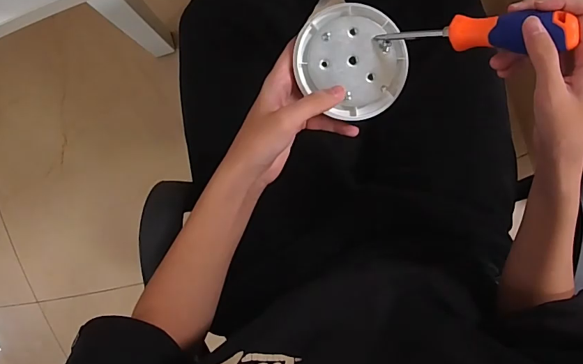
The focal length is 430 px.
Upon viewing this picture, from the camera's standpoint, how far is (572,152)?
0.276m

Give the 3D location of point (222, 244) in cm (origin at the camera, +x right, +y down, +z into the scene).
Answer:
(-6.5, 6.1, 40.7)

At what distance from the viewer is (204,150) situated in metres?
0.534

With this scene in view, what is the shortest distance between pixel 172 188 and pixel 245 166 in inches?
6.19

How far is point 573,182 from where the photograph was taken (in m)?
0.294

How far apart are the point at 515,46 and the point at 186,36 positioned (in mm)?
406

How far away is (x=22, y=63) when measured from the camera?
883 mm

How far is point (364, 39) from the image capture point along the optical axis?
37.4 centimetres

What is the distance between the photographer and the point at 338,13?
37.1 cm

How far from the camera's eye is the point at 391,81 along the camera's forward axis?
385mm

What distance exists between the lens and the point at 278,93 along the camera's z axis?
1.234 ft

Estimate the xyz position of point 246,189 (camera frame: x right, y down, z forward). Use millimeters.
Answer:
(-41, 8, 393)

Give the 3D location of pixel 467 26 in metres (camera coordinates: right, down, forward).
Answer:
(0.138, -0.115, 0.297)

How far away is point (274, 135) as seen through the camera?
363 millimetres
